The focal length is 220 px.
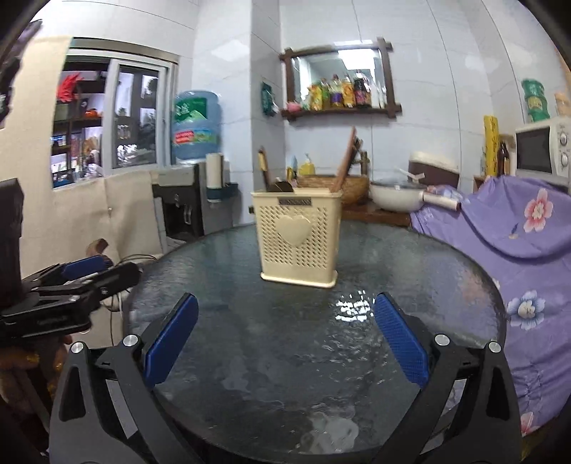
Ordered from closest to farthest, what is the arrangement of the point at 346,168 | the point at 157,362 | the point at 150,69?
the point at 157,362 < the point at 346,168 < the point at 150,69

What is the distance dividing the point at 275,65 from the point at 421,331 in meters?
1.651

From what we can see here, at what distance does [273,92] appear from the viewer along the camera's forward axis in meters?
1.246

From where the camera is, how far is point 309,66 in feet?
3.978

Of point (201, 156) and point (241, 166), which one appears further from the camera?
point (241, 166)

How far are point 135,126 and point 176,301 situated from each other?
47.09 inches

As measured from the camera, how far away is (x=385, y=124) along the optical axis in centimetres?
113.9

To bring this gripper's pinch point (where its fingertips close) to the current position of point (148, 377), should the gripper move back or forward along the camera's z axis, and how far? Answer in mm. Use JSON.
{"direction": "back", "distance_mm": 73}

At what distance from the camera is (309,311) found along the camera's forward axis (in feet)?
0.987

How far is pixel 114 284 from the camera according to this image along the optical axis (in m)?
0.119

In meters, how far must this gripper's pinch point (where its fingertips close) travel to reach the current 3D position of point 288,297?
0.221

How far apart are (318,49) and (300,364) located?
165.2cm

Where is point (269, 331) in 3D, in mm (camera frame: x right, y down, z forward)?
(-20, 129, 261)

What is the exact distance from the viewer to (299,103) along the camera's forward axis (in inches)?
49.69

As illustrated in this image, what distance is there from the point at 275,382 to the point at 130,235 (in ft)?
3.836

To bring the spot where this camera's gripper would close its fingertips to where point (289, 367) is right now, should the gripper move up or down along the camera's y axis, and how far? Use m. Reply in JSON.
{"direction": "down", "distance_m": 0.109}

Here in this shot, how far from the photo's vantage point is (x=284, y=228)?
353 mm

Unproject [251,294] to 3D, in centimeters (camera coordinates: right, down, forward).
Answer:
(-5.6, 10.5, 34.8)

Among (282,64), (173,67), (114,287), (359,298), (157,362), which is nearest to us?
(157,362)

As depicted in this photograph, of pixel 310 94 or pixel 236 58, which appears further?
pixel 310 94

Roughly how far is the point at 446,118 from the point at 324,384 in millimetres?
1481

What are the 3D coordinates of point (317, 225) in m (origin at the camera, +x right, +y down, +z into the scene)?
(0.049, -0.008, 0.334)

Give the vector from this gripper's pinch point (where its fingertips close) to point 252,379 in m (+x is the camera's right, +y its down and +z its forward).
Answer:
(-0.035, 0.115, 0.055)

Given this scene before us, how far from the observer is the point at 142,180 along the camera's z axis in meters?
1.028

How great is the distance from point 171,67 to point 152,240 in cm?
113.5

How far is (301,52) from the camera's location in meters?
1.157
